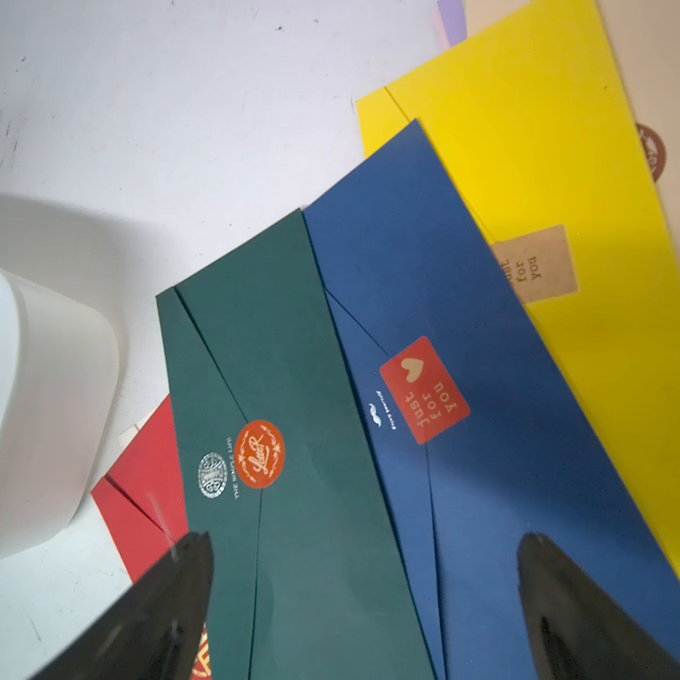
Suppose a half-photo thumbnail must exclude the part of the empty storage box at (67, 376). Which half, left or right, should it show?
A) right
B) left
A
If the gripper's lateral error is its position minus the dark green envelope's, with leftward positive in the camera view, is that error positive or negative?
A) negative
B) positive
A
